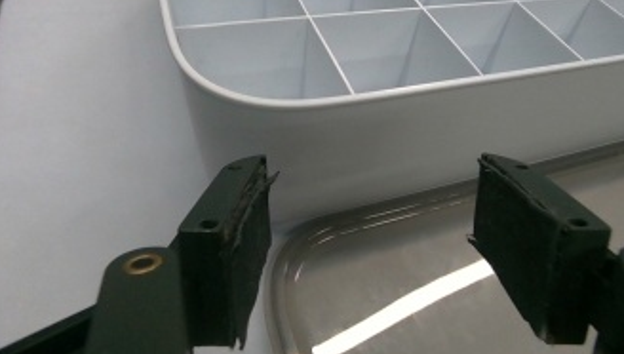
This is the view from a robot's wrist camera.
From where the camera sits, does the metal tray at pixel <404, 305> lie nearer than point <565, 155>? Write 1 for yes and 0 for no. 1
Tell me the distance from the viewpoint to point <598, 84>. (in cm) 16.8 cm
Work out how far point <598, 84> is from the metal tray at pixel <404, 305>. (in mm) 124 mm
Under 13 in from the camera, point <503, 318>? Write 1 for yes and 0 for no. 1
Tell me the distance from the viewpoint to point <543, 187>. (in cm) 8.0 cm
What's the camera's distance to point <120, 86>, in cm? 22.9 cm
